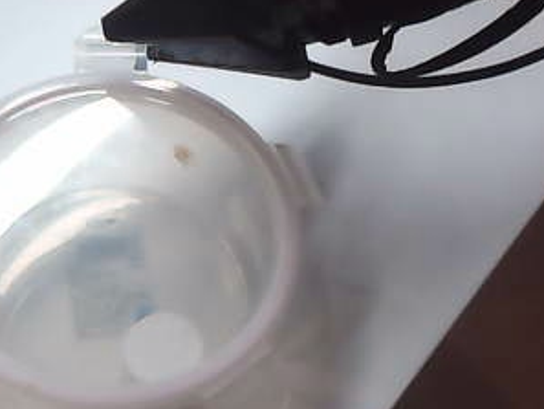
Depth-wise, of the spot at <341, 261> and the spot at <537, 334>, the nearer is the spot at <341, 261>.
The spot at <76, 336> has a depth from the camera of 39.3 centimeters.
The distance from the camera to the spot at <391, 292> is 43.6 centimeters.
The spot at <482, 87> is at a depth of 52.0 centimeters.
